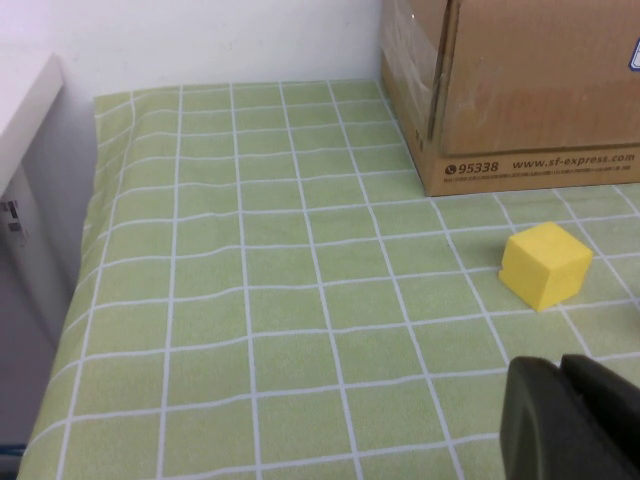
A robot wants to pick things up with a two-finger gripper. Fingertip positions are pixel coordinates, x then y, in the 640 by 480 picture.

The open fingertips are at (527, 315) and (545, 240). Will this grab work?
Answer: Yes

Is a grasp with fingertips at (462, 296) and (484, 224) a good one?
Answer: No

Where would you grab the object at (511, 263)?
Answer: [[500, 293], [590, 271]]

